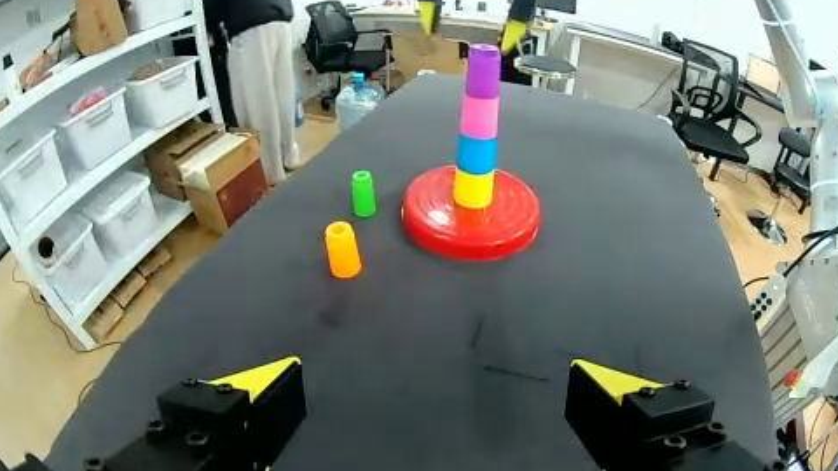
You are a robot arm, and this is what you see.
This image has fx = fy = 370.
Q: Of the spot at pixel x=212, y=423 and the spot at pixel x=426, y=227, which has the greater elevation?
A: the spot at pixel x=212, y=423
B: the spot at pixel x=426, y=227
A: A: the spot at pixel x=212, y=423
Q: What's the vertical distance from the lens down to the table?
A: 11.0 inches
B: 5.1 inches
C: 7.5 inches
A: A: 11.0 inches
